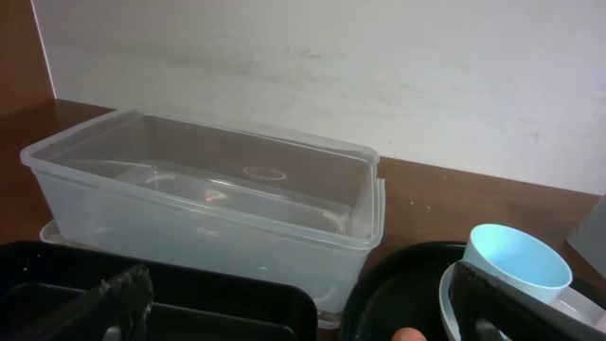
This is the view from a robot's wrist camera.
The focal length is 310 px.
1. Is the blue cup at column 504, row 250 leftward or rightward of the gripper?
right
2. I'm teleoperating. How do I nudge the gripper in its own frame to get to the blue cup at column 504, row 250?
19.7cm to the right, 12.9cm down, 16.4cm forward
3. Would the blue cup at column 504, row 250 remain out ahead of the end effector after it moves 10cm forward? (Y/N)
Y
